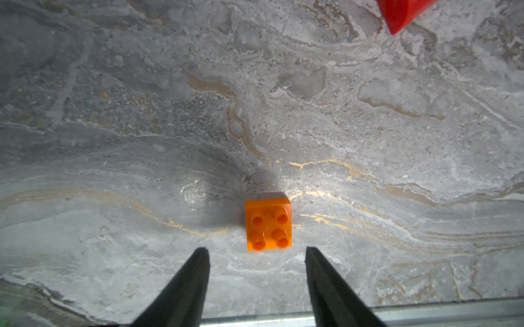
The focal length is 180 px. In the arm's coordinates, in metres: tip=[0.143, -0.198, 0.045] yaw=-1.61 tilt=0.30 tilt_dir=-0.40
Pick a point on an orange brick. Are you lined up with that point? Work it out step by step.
Orange brick: at (268, 214)
Going straight down, the gripper lands at: (253, 228)
Error right in the picture: about 0.010 m
Error up in the picture: about 0.008 m
Picture right, in the arm's axes = (cos(yaw), sin(yaw)) = (cos(-1.61), sin(-1.61)) = (-0.039, -0.999)
Picture up, in the arm's axes = (-sin(yaw), cos(yaw)) = (0.999, -0.039)
Move = error right * picture right + error up * picture up = 0.010 * (-0.039, -0.999) + 0.008 * (0.999, -0.039) = (0.008, -0.010) m
Target = tip + move = (0.143, -0.198) + (0.008, -0.010) = (0.151, -0.208) m
Length of the move = sqrt(0.008^2 + (-0.010)^2) = 0.013 m
Lined up (within 0.02 m)? 0.013 < 0.02, so yes
